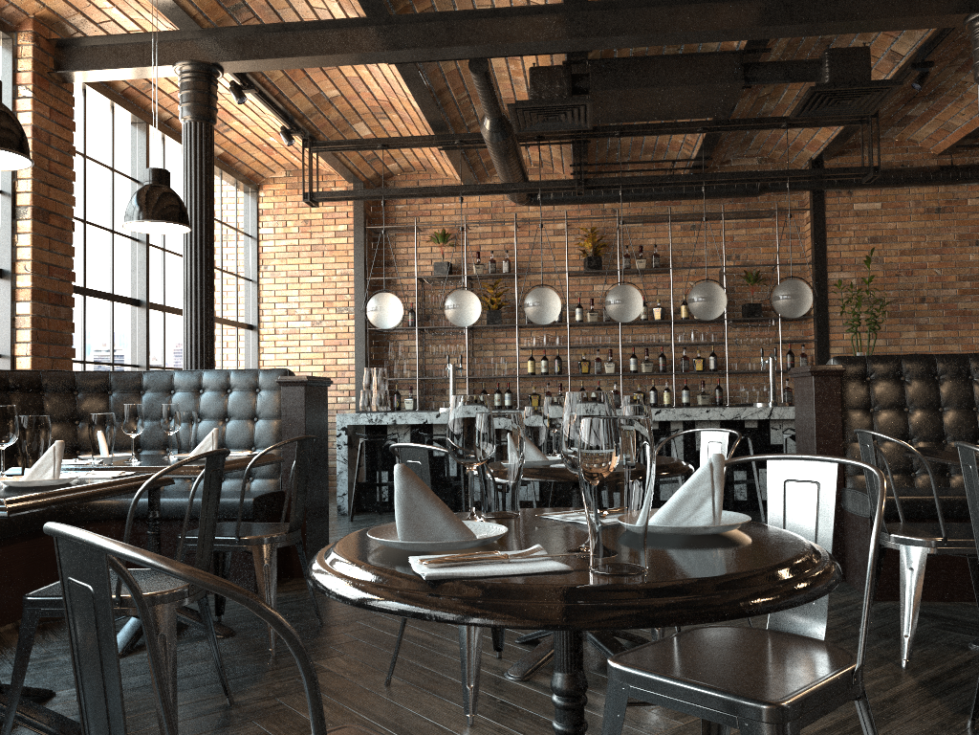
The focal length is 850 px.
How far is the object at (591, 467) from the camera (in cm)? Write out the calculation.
Edges: (591, 401), (591, 566)
Real size ≈ 25.0 cm
Size in pixels = 566 − 401 = 165 px
Distance = focal length × real size / size in pixels = 850 × 25.0 / 165 = 128.8 cm
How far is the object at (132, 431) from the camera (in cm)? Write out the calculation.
Edges: (133, 403), (133, 465)
Real size ≈ 26.4 cm
Size in pixels = 465 − 403 = 62 px
Distance = focal length × real size / size in pixels = 850 × 26.4 / 62 = 361.9 cm
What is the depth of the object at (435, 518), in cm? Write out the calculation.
Edges: (395, 465), (505, 533)
Real size ≈ 21.5 cm
Size in pixels = √((505 − 395)² + (533 − 465)²) = 129 px
Distance = focal length × real size / size in pixels = 850 × 21.5 / 129 = 141.7 cm
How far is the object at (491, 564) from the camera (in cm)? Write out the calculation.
Edges: (412, 569), (564, 557)
Real size ≈ 21.7 cm
Size in pixels = √((564 − 412)² + (569 − 557)²) = 152 px
Distance = focal length × real size / size in pixels = 850 × 21.7 / 152 = 121.3 cm
